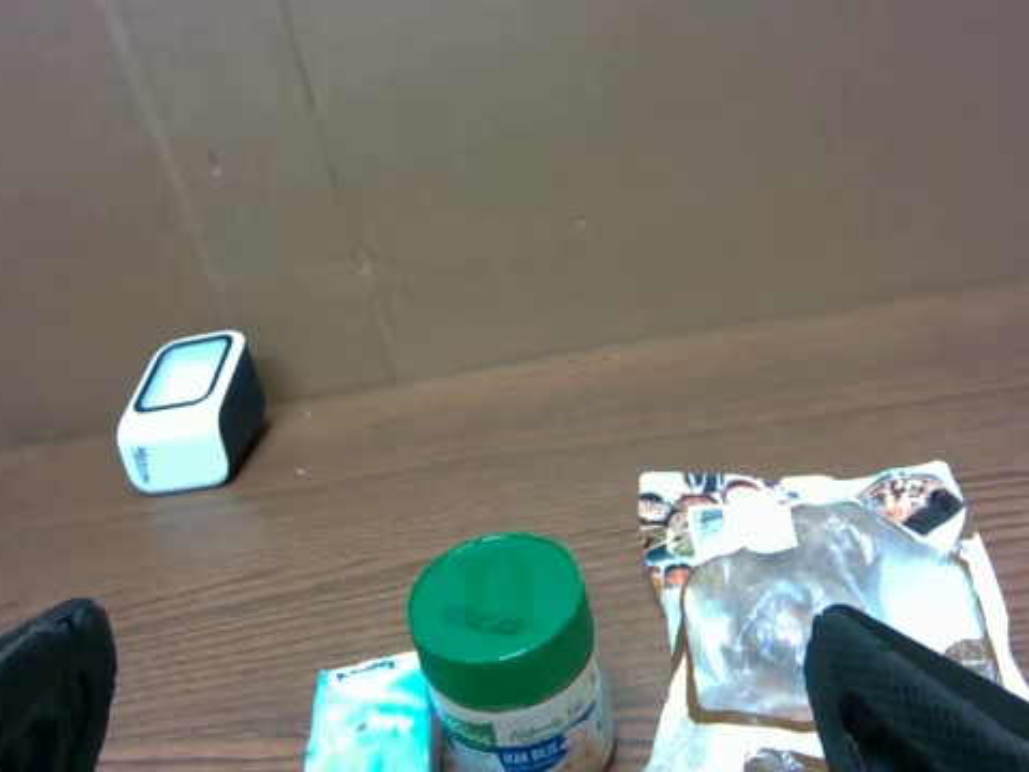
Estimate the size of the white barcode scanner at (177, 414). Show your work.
Physical span: about 11.6 cm
Endpoints: (119, 425), (265, 400)
Apparent span = sqrt((265 - 119)^2 + (425 - 400)^2) = 148 px
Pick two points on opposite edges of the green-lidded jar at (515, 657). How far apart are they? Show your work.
Physical span: about 5.8 cm
Endpoints: (427, 675), (593, 643)
Apparent span = sqrt((593 - 427)^2 + (675 - 643)^2) = 169 px
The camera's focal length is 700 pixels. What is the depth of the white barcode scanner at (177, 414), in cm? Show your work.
Depth = focal length * physical span / apparent span = 700 * 11.6 / 148 = 54.9 cm
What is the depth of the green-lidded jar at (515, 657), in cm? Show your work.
Depth = focal length * physical span / apparent span = 700 * 5.8 / 169 = 24.0 cm
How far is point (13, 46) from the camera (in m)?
0.554
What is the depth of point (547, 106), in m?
0.536
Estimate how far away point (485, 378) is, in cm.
61.5
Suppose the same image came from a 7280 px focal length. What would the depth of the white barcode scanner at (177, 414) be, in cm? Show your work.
Depth = focal length * physical span / apparent span = 7280 * 11.6 / 148 = 570.6 cm
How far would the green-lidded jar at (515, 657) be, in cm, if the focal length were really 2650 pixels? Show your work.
Depth = focal length * physical span / apparent span = 2650 * 5.8 / 169 = 90.9 cm
